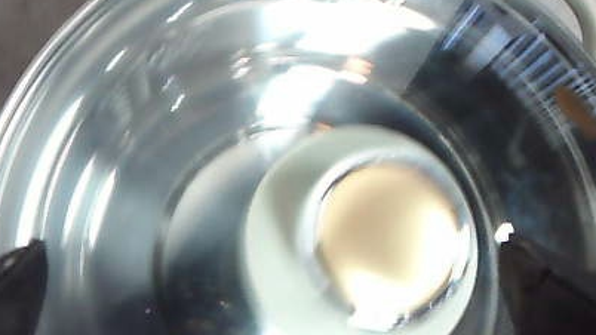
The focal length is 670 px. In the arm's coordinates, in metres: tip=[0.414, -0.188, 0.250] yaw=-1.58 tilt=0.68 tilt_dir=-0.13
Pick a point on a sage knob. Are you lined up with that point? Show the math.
Sage knob: at (365, 242)
Where the gripper would land if lowered straight down: (253, 287)
Gap right in the image ≈ 0.028 m
Gap up in the image ≈ 0.009 m
Image right, in the arm's axes = (cos(yaw), sin(yaw)) = (cos(-1.58), sin(-1.58)) = (-0.009, -1.000)
Image up, in the arm's axes = (-sin(yaw), cos(yaw)) = (1.000, -0.009)
Move = gap right × image right + gap up × image up = 0.028 × (-0.009, -1.000) + 0.009 × (1.000, -0.009) = (0.009, -0.028) m
Goal = tip + move = (0.414, -0.188) + (0.009, -0.028) = (0.423, -0.216) m
Length of the move = √(0.009² + (-0.028)²) = 0.029 m
Lined up (within 0.02 m)? 0.029 ≥ 0.02, so no
